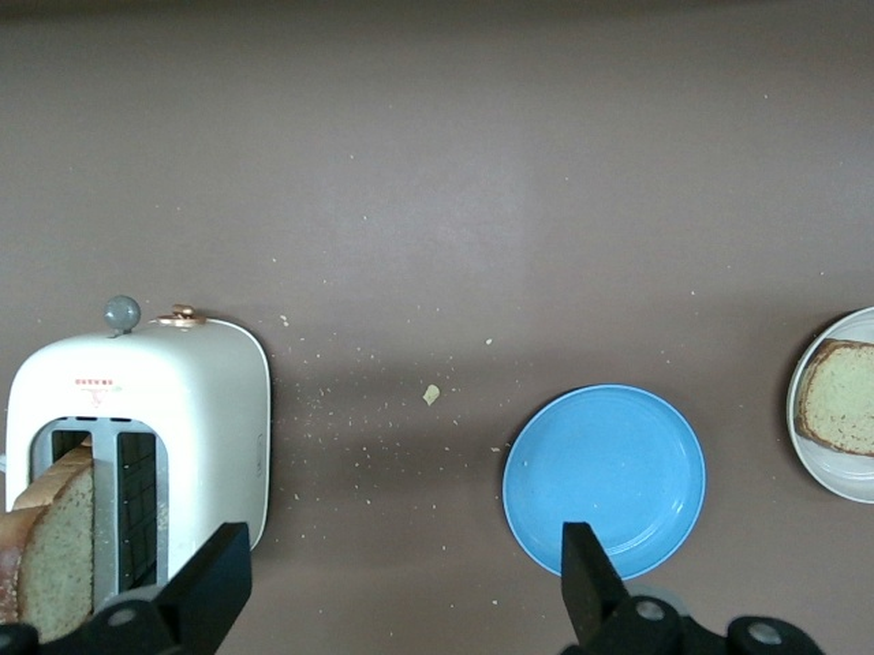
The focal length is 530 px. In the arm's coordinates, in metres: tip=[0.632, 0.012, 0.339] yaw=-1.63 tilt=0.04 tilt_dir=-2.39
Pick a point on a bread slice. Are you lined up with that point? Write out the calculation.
Bread slice: pixel (48, 553)
Going straight down, the gripper lands at: (419, 356)
Offset right in the picture ≈ -0.218 m
Offset up in the picture ≈ -0.077 m
Picture right, in the arm's axes = (cos(yaw), sin(yaw)) = (cos(-1.63), sin(-1.63)) = (-0.059, -0.998)
Picture up, in the arm's axes = (-sin(yaw), cos(yaw)) = (0.998, -0.059)
Move = offset right × picture right + offset up × picture up = -0.218 × (-0.059, -0.998) + (-0.077) × (0.998, -0.059) = (-0.064, 0.222) m
New position = tip + move = (0.632, 0.012) + (-0.064, 0.222) = (0.568, 0.234) m
Distance to move = √((-0.064)² + 0.222²) = 0.231 m
Lined up (within 0.02 m)? 0.231 ≥ 0.02, so no
